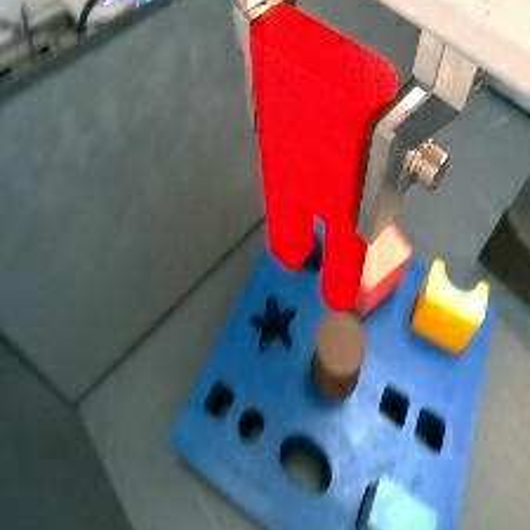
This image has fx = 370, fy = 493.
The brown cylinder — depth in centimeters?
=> 29.2 cm
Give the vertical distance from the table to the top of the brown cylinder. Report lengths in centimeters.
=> 10.0 cm
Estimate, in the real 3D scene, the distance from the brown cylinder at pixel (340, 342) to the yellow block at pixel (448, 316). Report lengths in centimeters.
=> 9.9 cm
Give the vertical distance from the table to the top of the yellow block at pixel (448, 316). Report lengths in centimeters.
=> 10.0 cm
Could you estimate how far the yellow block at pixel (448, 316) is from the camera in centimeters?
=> 31.5 cm
